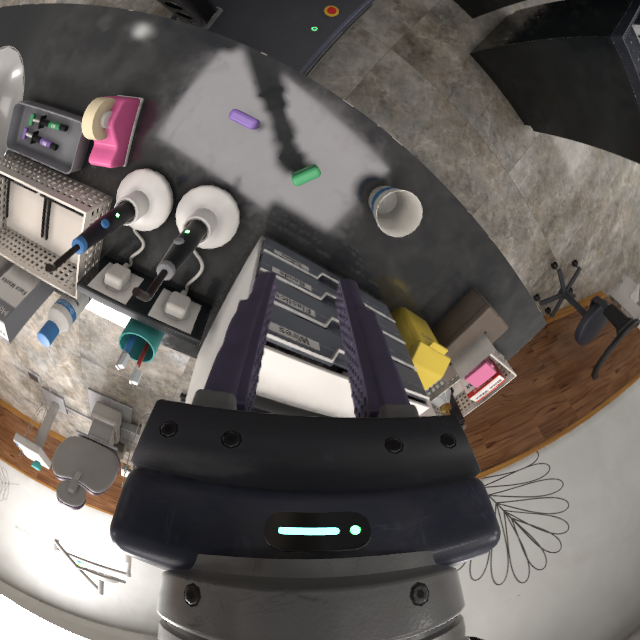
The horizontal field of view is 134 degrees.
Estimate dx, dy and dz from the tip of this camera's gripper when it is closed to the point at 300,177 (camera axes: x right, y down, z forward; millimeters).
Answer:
(-17, -166, 157)

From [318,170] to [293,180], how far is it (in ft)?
0.116

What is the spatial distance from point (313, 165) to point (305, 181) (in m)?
0.031

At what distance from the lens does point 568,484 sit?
932mm

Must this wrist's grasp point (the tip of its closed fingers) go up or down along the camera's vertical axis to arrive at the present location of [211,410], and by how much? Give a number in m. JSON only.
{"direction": "down", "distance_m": 0.042}

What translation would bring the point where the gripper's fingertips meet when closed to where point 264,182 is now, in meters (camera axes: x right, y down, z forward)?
(-0.073, -0.182, 0.195)

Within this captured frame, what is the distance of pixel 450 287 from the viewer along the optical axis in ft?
1.693

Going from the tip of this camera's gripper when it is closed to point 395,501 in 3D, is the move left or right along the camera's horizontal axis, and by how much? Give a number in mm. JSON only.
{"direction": "right", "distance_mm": 23}

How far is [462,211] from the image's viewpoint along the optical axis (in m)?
0.413

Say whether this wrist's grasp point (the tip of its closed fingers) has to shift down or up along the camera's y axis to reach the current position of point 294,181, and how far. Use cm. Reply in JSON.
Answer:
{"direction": "up", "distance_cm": 16.2}

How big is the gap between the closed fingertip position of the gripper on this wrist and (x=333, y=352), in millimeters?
139

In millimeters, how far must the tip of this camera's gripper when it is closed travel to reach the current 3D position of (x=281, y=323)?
110

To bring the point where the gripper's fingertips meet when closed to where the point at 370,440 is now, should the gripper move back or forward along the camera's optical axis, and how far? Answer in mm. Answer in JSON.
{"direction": "back", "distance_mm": 108}

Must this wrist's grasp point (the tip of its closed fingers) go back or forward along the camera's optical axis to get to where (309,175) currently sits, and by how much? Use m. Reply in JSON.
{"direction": "forward", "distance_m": 0.156}

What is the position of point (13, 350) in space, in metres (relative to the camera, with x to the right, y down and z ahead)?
(-3.097, 0.308, 1.490)

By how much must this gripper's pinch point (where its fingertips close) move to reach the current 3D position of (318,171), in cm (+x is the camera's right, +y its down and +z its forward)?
(0.6, -17.4, 15.5)

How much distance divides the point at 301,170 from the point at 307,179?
2.5 centimetres

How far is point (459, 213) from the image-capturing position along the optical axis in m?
0.415

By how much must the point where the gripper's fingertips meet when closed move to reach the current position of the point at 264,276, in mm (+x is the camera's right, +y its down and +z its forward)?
(-23, -5, -15)

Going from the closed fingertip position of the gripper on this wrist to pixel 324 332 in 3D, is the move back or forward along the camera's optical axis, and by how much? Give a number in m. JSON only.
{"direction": "forward", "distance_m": 0.140}
